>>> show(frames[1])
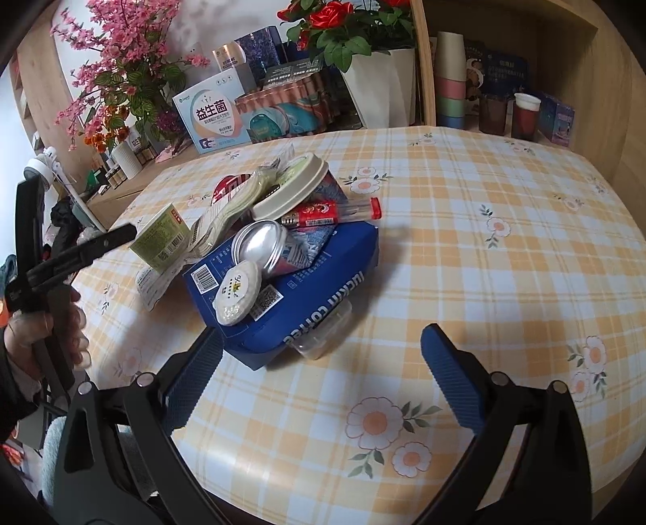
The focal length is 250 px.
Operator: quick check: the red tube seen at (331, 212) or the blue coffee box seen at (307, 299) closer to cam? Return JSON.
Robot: {"answer": "blue coffee box"}
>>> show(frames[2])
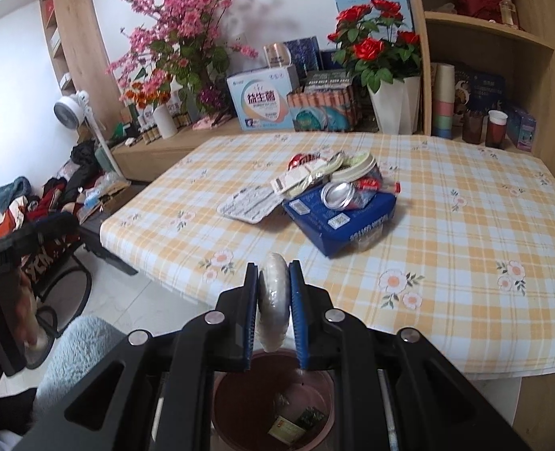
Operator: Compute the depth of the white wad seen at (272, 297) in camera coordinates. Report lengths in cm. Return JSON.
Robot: {"answer_cm": 10.9}
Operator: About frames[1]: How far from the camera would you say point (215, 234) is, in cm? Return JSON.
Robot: {"answer_cm": 23.5}
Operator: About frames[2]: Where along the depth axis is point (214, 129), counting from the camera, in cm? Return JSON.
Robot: {"answer_cm": 112.8}
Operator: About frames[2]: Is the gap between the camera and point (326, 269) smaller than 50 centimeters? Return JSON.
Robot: {"answer": true}
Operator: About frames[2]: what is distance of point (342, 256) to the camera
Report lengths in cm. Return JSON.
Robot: {"answer_cm": 35.7}
